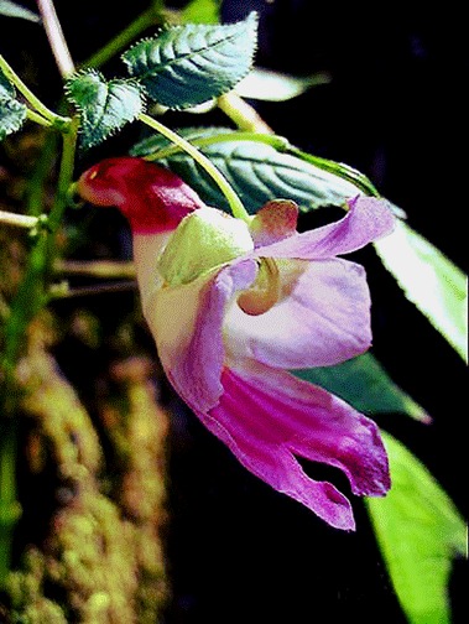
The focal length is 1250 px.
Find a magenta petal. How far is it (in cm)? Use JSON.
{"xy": [305, 432], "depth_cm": 14.8}
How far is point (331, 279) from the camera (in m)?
0.147
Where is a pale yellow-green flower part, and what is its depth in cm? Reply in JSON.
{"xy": [203, 245], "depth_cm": 13.7}
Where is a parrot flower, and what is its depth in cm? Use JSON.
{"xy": [255, 325], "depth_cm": 15.5}
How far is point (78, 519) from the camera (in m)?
0.235
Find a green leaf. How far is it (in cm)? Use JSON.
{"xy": [253, 171], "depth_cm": 17.6}
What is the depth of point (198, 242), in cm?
13.8
